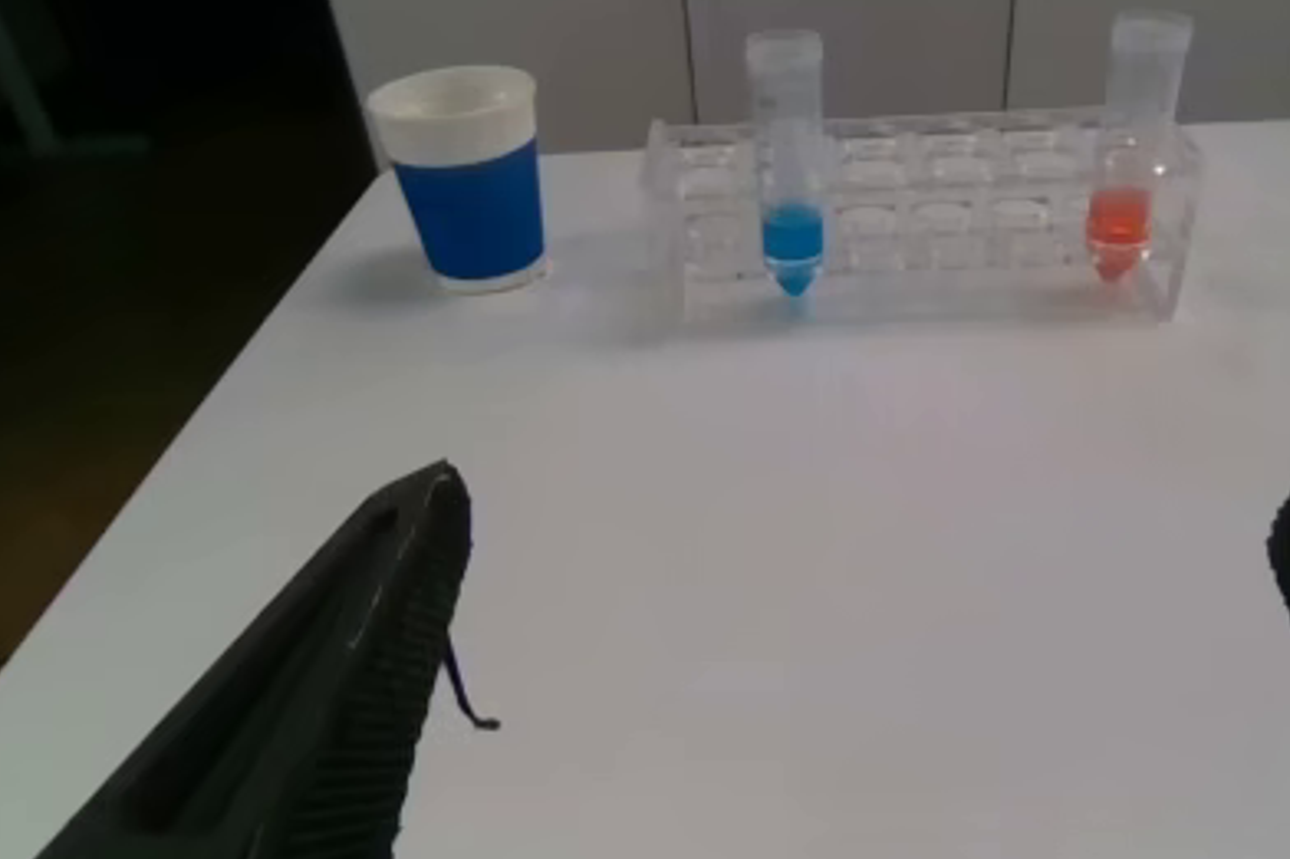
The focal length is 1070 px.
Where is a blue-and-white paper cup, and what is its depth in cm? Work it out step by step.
Position in the image: (465, 215)
Edge pixels: (449, 70), (462, 291)
Span in the image = √((462 - 449)² + (291 - 70)²) = 221 px
True span ≈ 10.5 cm
Depth = focal length · true span / span in the image = 1070 · 10.5 / 221 = 50.8 cm
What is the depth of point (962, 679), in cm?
32.7
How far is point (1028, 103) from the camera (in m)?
1.341
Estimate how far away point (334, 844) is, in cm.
8.1
